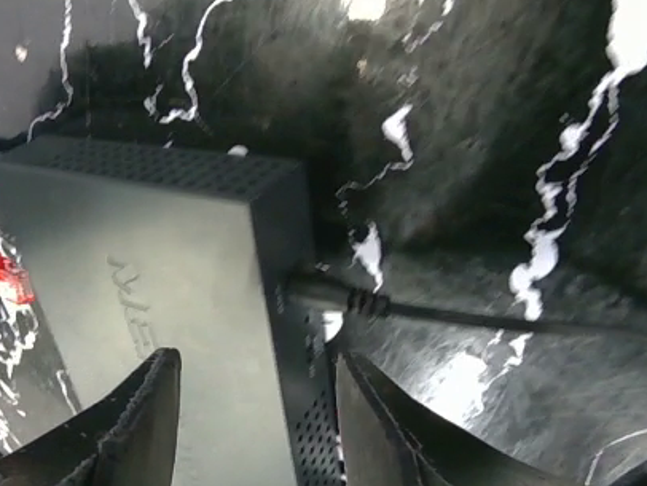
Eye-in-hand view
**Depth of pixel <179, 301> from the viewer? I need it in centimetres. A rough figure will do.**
It's roughly 17 centimetres from the lens.

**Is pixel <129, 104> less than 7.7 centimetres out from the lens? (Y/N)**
N.

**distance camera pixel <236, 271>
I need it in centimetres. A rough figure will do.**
It's roughly 15 centimetres from the lens.

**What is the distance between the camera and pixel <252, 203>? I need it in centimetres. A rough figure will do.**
I'd say 14 centimetres.

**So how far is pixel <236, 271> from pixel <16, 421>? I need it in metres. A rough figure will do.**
roughly 0.27 metres

